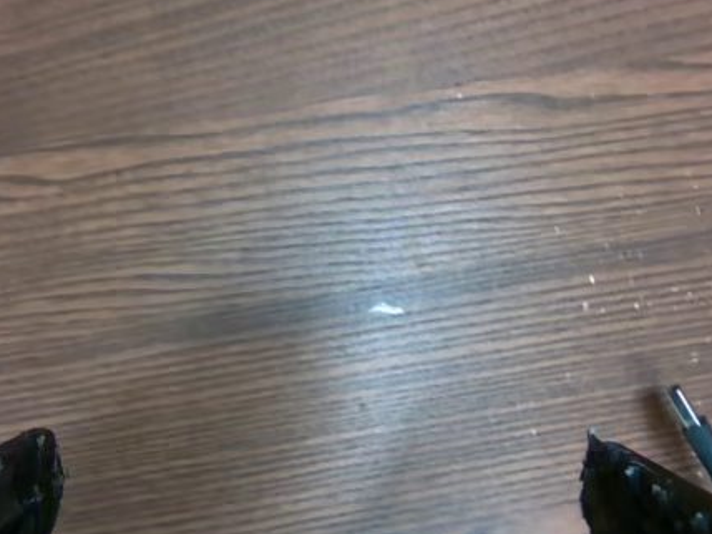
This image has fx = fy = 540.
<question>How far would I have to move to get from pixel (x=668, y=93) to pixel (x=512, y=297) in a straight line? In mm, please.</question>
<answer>109</answer>
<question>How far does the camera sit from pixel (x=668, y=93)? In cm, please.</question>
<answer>22.6</answer>
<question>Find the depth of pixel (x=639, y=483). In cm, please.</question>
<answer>8.1</answer>
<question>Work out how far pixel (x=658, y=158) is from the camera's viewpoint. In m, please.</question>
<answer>0.221</answer>
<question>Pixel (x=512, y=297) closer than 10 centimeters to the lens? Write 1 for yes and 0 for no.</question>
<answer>0</answer>
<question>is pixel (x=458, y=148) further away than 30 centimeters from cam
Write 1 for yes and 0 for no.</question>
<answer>0</answer>
